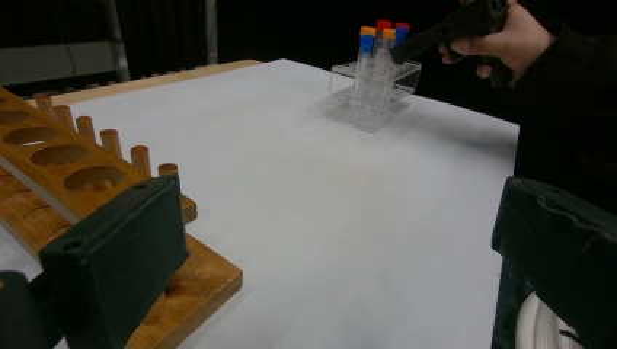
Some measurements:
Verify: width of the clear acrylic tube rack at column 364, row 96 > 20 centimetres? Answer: nope
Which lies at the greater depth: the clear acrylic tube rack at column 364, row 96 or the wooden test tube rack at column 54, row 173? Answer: the clear acrylic tube rack
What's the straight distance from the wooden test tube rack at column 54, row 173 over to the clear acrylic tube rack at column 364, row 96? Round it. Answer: approx. 37 centimetres
